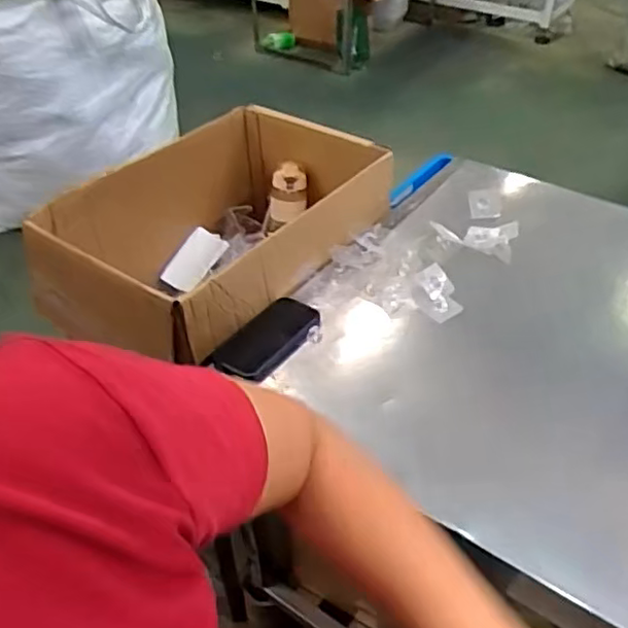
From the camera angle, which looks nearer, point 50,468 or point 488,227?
point 50,468

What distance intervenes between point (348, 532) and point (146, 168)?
3.050 feet

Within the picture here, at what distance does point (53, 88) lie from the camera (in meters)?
2.25

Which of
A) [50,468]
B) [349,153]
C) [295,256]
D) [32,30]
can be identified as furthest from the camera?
[32,30]

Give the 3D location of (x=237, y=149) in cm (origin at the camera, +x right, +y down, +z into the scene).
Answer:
(-15.8, -34.0, 136.0)

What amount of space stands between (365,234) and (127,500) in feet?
3.02

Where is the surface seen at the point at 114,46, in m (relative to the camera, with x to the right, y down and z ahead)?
(-0.682, -0.915, 2.273)

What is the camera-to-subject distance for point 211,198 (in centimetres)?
139.7

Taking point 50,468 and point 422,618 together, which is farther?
point 422,618

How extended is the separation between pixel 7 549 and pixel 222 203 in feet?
4.02

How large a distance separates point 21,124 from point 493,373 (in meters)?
1.96

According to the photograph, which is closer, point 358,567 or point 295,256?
point 358,567

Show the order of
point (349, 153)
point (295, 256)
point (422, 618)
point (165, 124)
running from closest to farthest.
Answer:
point (422, 618) → point (295, 256) → point (349, 153) → point (165, 124)

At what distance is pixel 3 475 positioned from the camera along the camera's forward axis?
22.1 centimetres

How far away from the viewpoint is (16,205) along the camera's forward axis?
2557mm

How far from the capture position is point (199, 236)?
4.510 feet

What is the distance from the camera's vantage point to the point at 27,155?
2.42 metres

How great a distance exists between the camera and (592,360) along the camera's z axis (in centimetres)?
115.1

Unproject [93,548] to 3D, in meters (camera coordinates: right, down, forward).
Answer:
(-0.081, 0.086, 0.237)

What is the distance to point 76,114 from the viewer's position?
2316 millimetres

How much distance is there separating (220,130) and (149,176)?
234 millimetres

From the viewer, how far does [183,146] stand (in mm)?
1202

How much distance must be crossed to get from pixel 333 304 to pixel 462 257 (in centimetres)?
27.7
